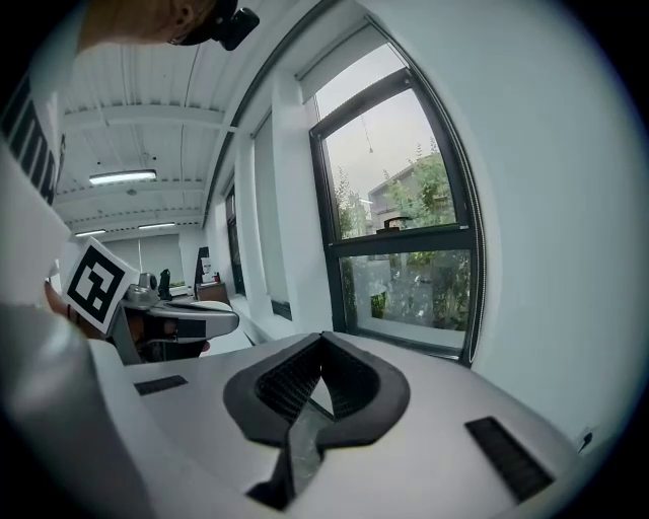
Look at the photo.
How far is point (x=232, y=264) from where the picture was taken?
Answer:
283.7 cm
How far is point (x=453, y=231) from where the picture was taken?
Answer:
48.7 cm
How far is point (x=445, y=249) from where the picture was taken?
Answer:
52.5 cm
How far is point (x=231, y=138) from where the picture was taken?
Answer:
164.8 cm
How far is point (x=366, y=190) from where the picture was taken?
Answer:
80.1 cm
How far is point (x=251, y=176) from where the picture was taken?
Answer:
153.6 cm
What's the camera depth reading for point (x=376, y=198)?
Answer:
76.9 cm
